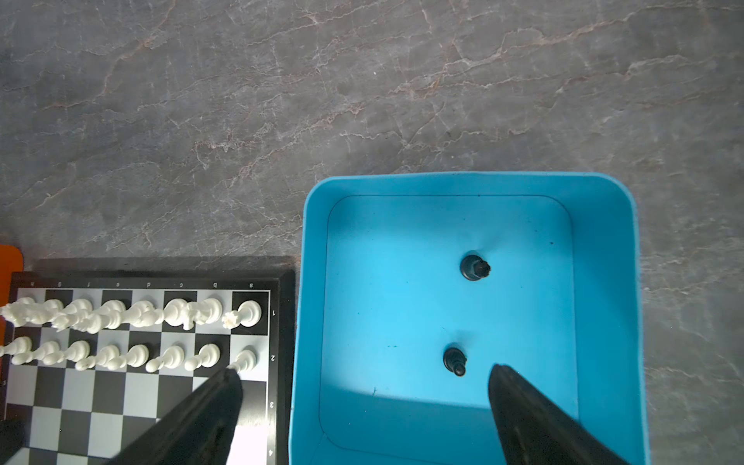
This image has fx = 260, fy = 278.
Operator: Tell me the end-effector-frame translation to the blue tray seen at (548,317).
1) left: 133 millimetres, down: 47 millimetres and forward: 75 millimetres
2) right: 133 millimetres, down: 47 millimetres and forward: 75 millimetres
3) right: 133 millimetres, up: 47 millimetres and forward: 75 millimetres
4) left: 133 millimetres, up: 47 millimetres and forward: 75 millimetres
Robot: 2)
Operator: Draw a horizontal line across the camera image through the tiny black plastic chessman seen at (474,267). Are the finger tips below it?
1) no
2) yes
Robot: 2)
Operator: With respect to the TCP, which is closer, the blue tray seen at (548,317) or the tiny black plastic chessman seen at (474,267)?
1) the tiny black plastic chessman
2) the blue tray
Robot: 1)
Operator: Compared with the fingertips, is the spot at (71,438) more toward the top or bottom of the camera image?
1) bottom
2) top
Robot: 1)
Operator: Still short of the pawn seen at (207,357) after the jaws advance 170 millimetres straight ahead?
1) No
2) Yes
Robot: 1)
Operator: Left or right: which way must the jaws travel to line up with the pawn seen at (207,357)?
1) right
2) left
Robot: 2)
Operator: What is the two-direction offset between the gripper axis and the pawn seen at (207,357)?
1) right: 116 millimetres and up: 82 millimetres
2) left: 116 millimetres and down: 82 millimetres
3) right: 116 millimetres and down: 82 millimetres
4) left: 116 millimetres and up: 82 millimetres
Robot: 2)
